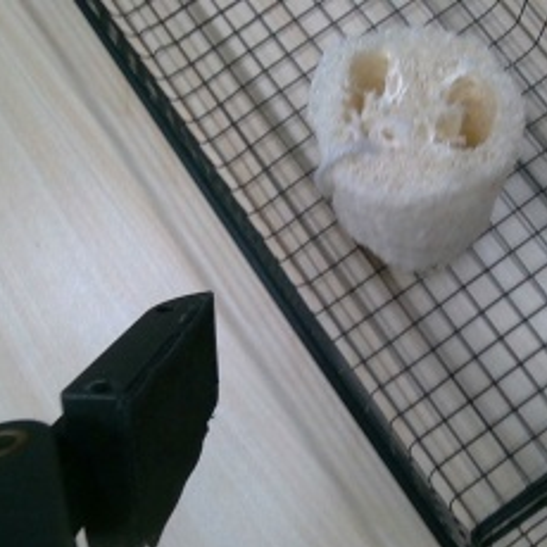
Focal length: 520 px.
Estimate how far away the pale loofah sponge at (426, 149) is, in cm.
14.2
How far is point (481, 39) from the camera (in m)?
0.229
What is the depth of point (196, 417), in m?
0.087
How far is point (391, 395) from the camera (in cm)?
21.2
